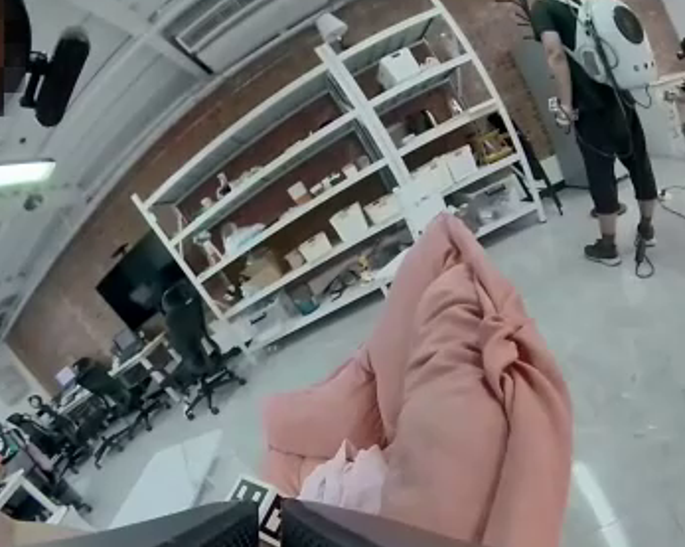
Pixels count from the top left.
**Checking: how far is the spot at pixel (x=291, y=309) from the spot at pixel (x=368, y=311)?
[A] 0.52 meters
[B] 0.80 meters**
[B]

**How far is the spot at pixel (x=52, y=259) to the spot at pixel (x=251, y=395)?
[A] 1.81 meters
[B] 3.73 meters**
[B]

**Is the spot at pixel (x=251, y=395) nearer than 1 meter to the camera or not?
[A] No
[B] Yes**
[A]

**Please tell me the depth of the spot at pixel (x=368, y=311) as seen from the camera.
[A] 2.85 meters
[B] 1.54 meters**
[A]

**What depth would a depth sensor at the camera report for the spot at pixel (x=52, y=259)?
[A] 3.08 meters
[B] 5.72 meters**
[A]

